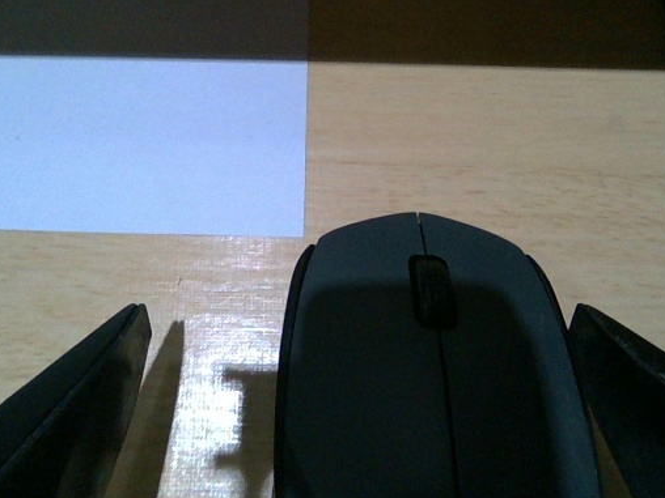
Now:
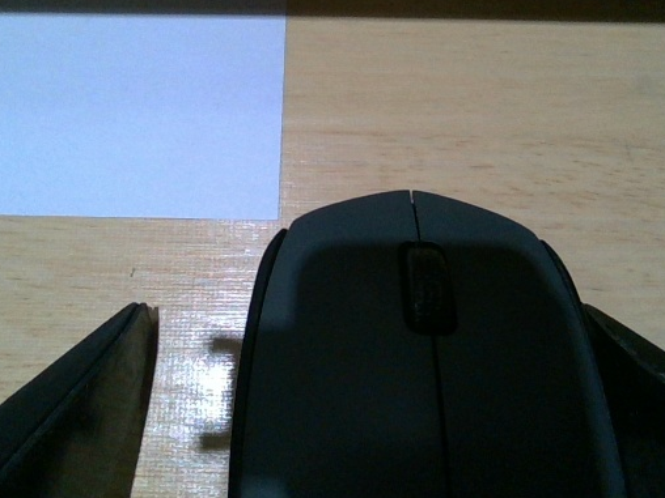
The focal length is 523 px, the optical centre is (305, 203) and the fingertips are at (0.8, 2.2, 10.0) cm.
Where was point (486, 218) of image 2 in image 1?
[481, 238]
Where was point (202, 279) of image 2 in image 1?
[239, 287]
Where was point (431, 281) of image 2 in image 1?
[436, 286]
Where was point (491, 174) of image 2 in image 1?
[484, 198]
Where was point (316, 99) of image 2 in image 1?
[334, 134]
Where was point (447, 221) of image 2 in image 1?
[447, 240]
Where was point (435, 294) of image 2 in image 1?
[439, 297]
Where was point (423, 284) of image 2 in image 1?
[430, 288]
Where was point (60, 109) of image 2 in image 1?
[114, 140]
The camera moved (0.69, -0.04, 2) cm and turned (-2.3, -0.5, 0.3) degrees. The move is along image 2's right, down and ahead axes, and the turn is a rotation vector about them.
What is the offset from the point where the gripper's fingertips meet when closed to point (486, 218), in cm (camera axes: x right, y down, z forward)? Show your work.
Same point in image 1: (481, 238)
Lens distortion: small
With the camera's turn undone = (481, 238) rotated by (2.3, 0.5, -0.3) degrees = (486, 216)
Shift in y = 216 - 218 = -2 px, too small to triangulate
Depth by eye ~ 10.0 cm
Right of the camera = (x - centre x) * depth / focal length = (486 - 305) * 10.0 / 523 = 3.5 cm
Down from the camera = (y - centre y) * depth / focal length = (218 - 203) * 10.0 / 523 = 0.3 cm
From the fingertips = (right, down, depth) - fingertips = (3.5, 0.3, 10.0) - (0.8, 2.2, 10.0) = (2.7, -1.9, 0.0) cm
Between the fingers? maybe
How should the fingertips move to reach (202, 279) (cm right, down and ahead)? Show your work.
Same point in image 1: (239, 287)
Lens distortion: small
With the camera's turn undone = (239, 287) rotated by (2.3, 0.5, -0.3) degrees = (244, 266)
Shift in x = 244 - 202 = 42 px
Pixels from centre = 244 - 305 = -61 px
Depth = (focal length * move right - pixels from centre * move ahead) / shift = (523 * 0.69 - (-61) * 2) / 42 = (360.87 - (-122)) / 42 = 482.87 / 42 = 11.5 cm
Right of the camera = (x - centre x) * depth / focal length = (202 - 305) * 11.5 / 523 = -2.3 cm
Down from the camera = (y - centre y) * depth / focal length = (279 - 203) * 11.5 / 523 = 1.7 cm
From the fingertips = (right, down, depth) - fingertips = (-2.3, 1.7, 11.5) - (0.8, 2.2, 10.0) = (-3.1, -0.5, 1.5) cm
Between the fingers? no
